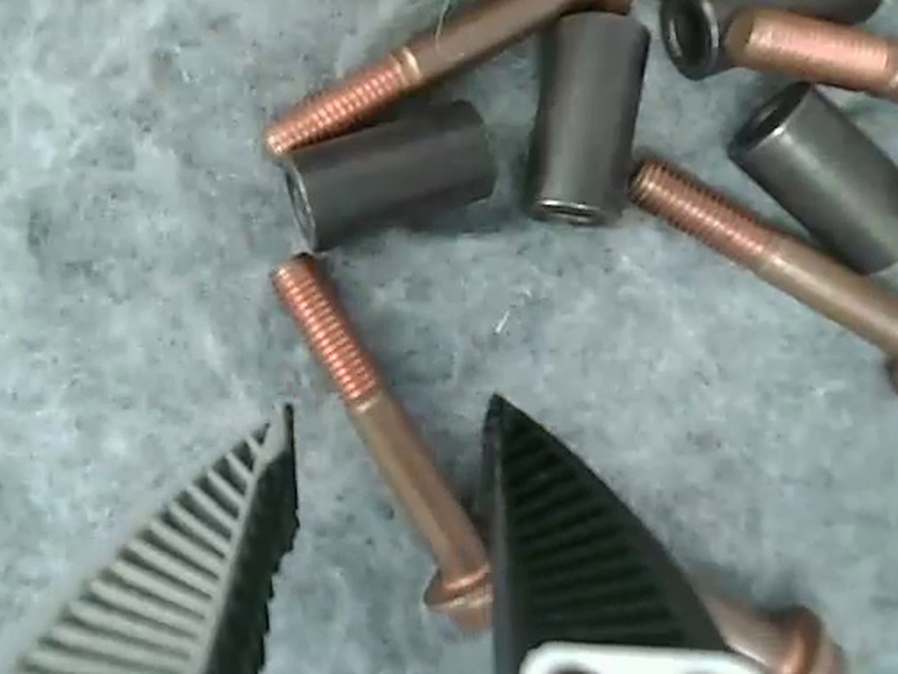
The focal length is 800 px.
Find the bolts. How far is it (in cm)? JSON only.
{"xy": [388, 427], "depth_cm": 14.1}
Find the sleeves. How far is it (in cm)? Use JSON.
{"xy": [392, 171], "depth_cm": 13.5}
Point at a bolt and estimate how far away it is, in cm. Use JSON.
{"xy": [336, 349], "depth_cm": 14.1}
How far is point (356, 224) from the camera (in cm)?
13.7
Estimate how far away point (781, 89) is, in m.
0.15
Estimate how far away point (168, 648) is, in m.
0.08
